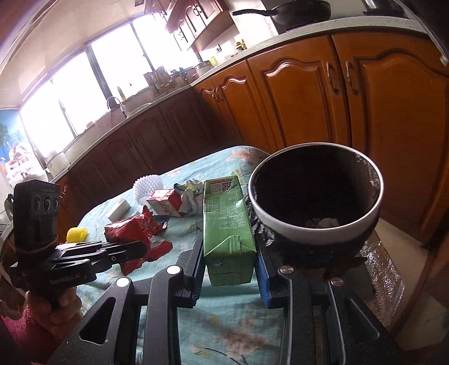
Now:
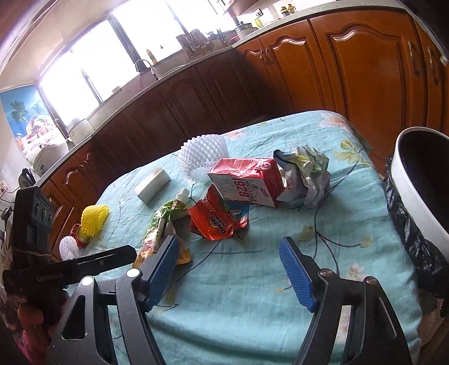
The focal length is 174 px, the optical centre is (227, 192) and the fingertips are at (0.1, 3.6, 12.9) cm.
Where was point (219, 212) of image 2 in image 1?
[150, 221]
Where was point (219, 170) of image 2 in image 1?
[151, 197]
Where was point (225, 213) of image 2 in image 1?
[153, 223]
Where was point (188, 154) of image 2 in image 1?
[137, 188]
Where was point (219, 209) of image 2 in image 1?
[150, 219]
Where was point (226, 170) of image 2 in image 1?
[154, 197]
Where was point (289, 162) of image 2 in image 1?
[182, 189]
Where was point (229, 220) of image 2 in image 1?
[156, 225]
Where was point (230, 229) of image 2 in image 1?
[153, 231]
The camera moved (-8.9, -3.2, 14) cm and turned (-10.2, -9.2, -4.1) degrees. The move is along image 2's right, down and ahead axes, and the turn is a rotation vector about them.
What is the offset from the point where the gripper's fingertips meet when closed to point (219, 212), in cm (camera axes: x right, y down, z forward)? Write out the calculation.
In image 1: (150, 221)
Lens distortion: too large to triangulate
Depth ≈ 18.7 cm
Right of the camera = (x - centre x) × depth / focal length = (219 - 227) × 18.7 / 174 = -0.9 cm
Down from the camera = (y - centre y) × depth / focal length = (212 - 192) × 18.7 / 174 = 2.1 cm
Offset = (right, down, depth) - fingertips = (-0.9, 2.1, 18.7) - (0.1, 3.6, 12.9) = (-1.0, -1.5, 5.8) cm
Between the fingers? no
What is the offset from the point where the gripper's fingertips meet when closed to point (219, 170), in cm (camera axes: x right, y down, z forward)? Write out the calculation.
In image 1: (151, 197)
Lens distortion: too large to triangulate
Depth ≈ 20.8 cm
Right of the camera = (x - centre x) × depth / focal length = (219 - 227) × 20.8 / 174 = -1.0 cm
Down from the camera = (y - centre y) × depth / focal length = (170 - 192) × 20.8 / 174 = -2.6 cm
Offset = (right, down, depth) - fingertips = (-1.0, -2.6, 20.8) - (0.1, 3.6, 12.9) = (-1.1, -6.2, 7.9) cm
Between the fingers? no
